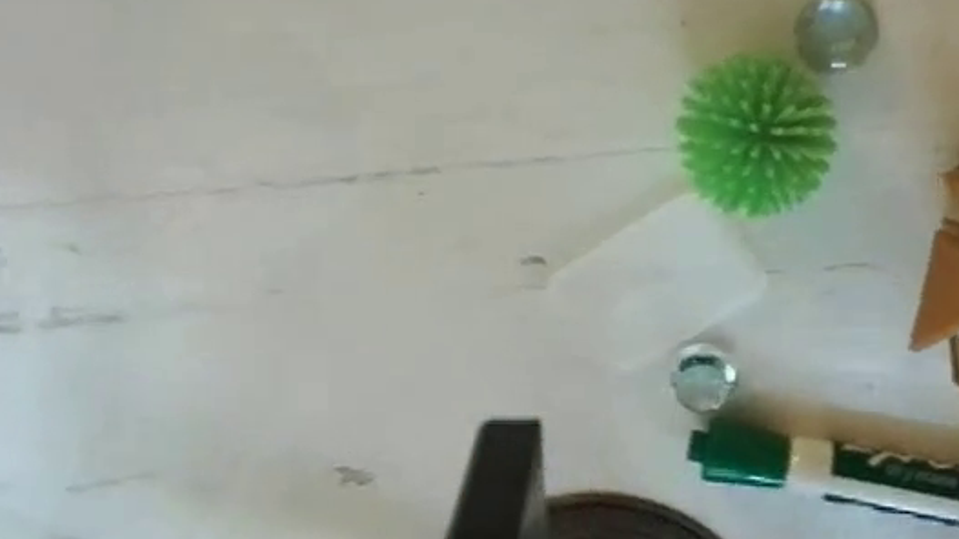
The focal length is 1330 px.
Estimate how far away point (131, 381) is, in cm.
39.6
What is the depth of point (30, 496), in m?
0.424
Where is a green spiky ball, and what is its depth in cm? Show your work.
Position in the image: (757, 113)
Opposite edges: (757, 57), (757, 215)
Size in pixels = 215 - 57 = 158 px
Real size: about 3.7 cm
Distance = focal length * real size / size in pixels = 1330 * 3.7 / 158 = 31.1 cm
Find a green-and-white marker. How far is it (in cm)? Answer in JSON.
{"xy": [741, 456], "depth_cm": 37.4}
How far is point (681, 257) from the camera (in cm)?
35.8
